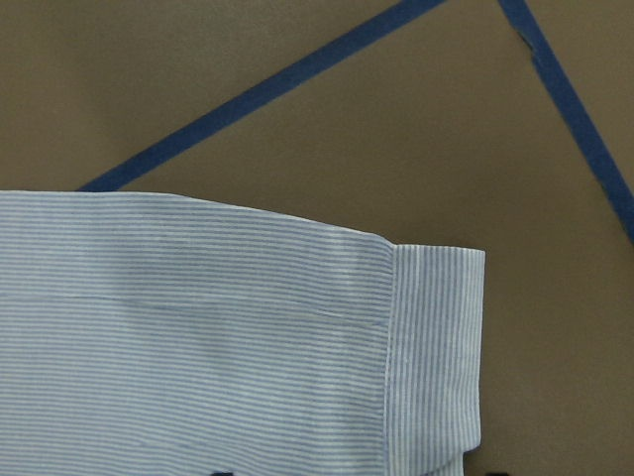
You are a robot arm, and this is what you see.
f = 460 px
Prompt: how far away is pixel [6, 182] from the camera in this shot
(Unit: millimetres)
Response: Around 226 millimetres.

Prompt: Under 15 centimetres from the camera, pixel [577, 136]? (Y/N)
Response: N.

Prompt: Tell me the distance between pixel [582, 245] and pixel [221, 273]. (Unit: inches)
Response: Close to 6 inches.

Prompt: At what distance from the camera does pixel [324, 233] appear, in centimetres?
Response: I'd say 20 centimetres.

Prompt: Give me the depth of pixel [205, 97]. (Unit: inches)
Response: It's roughly 8 inches from the lens.

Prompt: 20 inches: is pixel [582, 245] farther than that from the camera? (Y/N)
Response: N.

